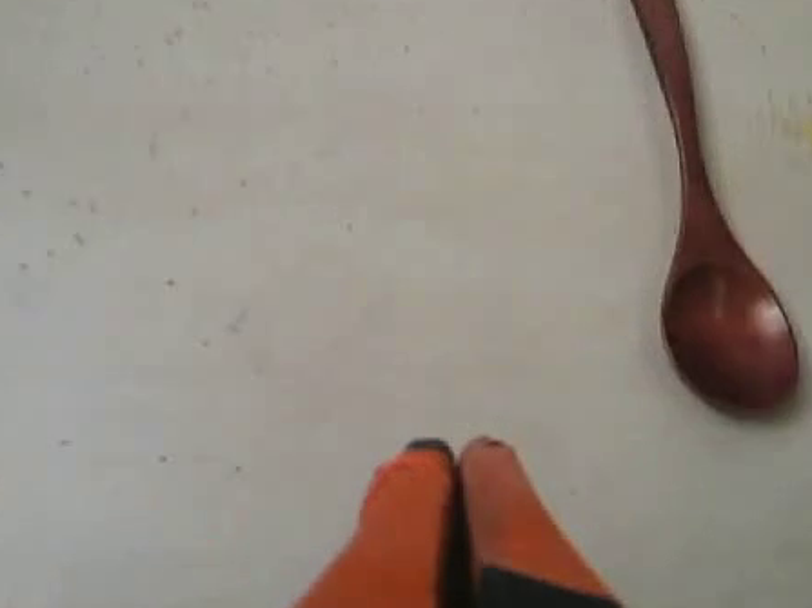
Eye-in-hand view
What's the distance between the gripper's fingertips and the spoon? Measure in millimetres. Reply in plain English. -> Distance is 177 millimetres.
